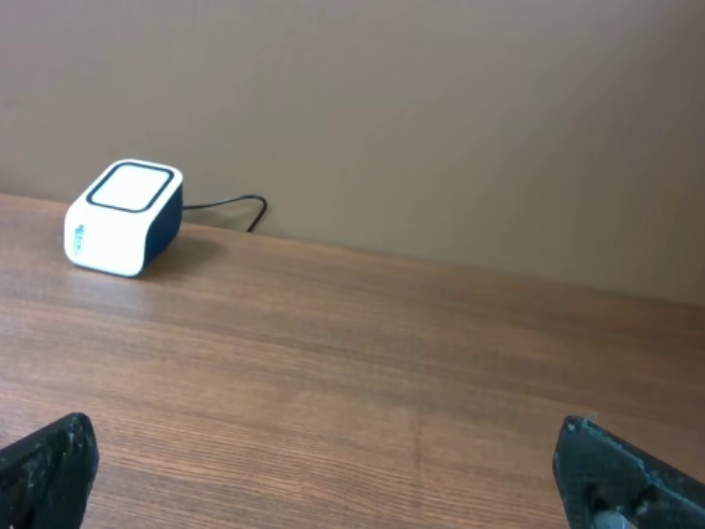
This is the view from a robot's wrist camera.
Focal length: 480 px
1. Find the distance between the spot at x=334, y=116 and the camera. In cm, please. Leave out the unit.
57.5
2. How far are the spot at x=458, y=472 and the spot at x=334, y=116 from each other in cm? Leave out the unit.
41.5
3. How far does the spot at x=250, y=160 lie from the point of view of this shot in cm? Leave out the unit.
60.1
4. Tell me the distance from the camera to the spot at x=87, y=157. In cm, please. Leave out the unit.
60.4
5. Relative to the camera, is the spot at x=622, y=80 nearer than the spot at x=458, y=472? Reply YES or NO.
NO
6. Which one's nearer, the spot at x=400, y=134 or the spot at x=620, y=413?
spot at x=620, y=413
